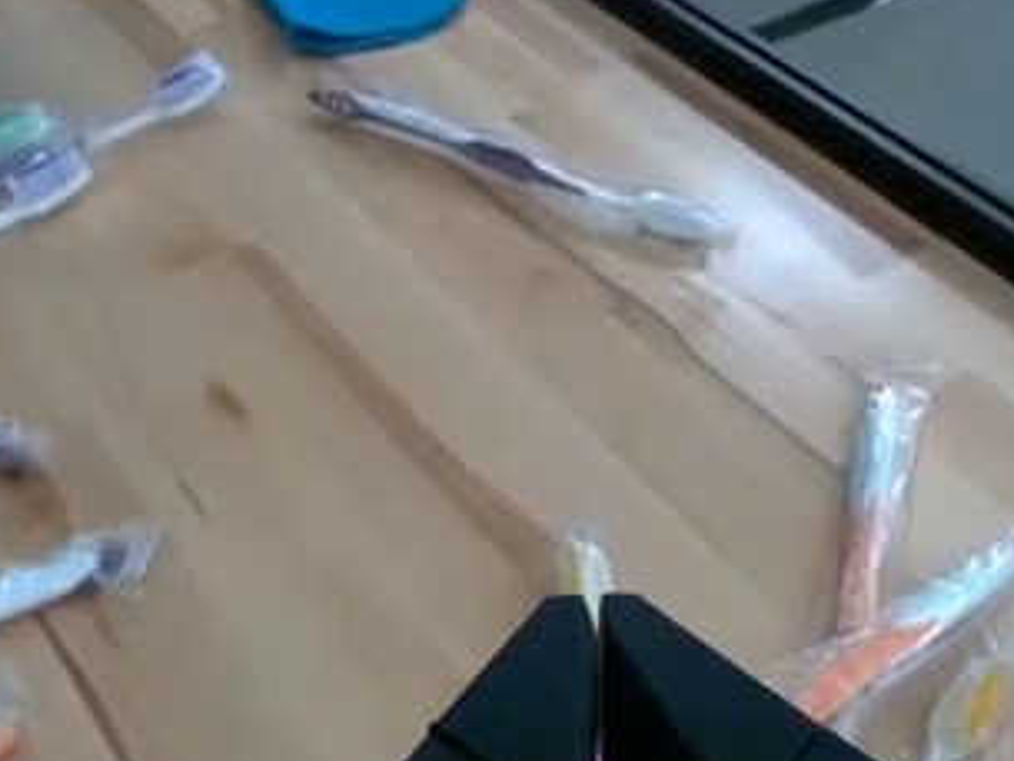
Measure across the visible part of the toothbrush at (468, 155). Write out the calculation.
Real span ≈ 18.8 cm
Edge pixels: (312, 101), (726, 244)
Span in the image = √((726 - 312)² + (244 - 101)²) = 438 px
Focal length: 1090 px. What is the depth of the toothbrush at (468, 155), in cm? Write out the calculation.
Distance = focal length × real span / span in the image = 1090 × 18.8 / 438 = 46.8 cm
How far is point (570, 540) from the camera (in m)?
0.327
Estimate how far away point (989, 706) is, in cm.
28.9
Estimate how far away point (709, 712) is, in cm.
7.8
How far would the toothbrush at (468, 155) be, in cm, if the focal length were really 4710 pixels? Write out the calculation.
Distance = focal length × real span / span in the image = 4710 × 18.8 / 438 = 202.2 cm
